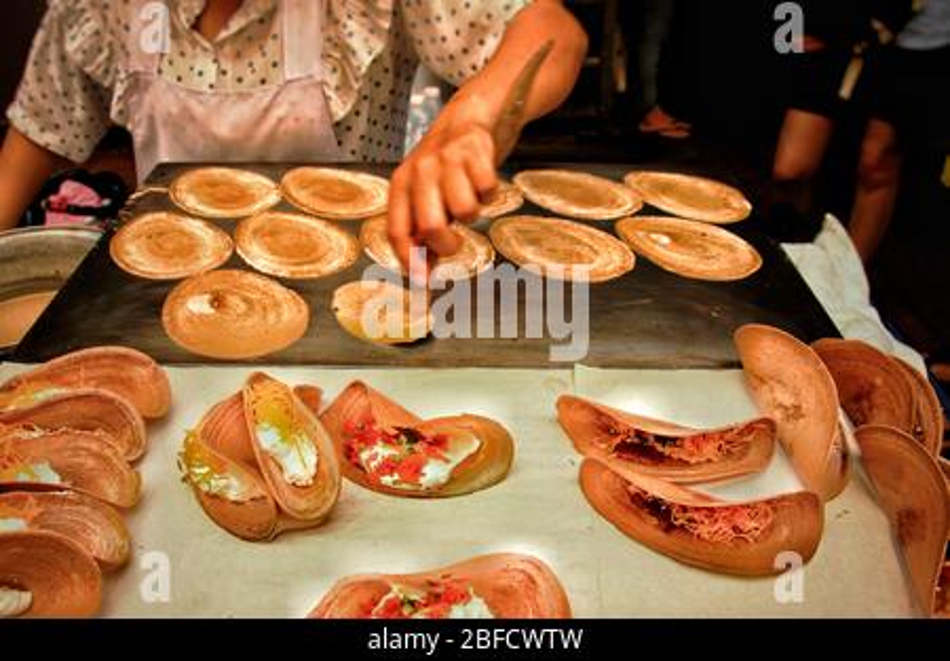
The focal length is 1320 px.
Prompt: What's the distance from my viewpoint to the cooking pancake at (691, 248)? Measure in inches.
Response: The distance from the camera to the cooking pancake at (691, 248) is 47.2 inches.

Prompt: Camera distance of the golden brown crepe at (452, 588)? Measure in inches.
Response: The golden brown crepe at (452, 588) appears at a camera distance of 32.4 inches.

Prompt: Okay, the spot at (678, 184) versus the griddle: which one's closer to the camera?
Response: Comparing the spot at (678, 184) with the griddle, the nearer to the camera is the griddle.

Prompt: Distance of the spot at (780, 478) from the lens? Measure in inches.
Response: The distance from the camera to the spot at (780, 478) is 37.0 inches.

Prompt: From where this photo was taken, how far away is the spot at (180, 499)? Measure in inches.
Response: The distance from the camera to the spot at (180, 499) is 35.0 inches.

